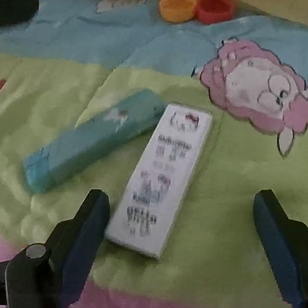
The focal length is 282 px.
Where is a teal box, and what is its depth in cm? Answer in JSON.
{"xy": [98, 144], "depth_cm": 13.5}
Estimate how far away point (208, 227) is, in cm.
11.7
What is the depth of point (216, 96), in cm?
16.4
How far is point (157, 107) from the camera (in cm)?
14.8
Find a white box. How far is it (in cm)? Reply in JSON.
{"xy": [164, 185], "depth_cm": 12.1}
